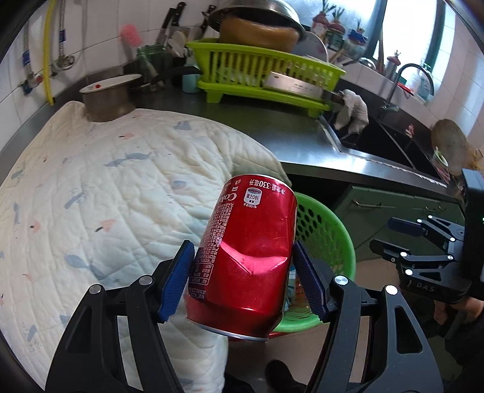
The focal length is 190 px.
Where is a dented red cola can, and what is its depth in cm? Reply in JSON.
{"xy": [245, 256], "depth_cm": 9.3}
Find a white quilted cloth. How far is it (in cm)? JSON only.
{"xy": [100, 193], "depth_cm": 22.8}
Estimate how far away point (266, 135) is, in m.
0.393
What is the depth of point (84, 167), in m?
0.256
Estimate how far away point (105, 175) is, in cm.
25.1
